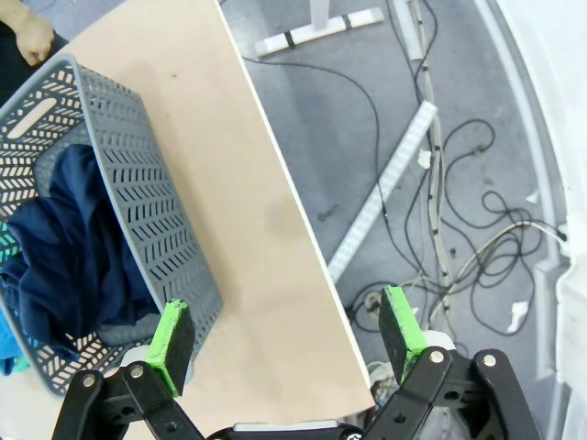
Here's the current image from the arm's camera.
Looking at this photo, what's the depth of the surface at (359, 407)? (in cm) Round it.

37 centimeters

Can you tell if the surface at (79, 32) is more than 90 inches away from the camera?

No

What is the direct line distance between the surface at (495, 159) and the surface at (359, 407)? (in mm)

1160 millimeters

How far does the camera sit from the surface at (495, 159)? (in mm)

1136 millimeters

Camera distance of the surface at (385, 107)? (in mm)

1150 millimeters

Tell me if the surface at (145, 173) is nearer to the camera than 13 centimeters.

No

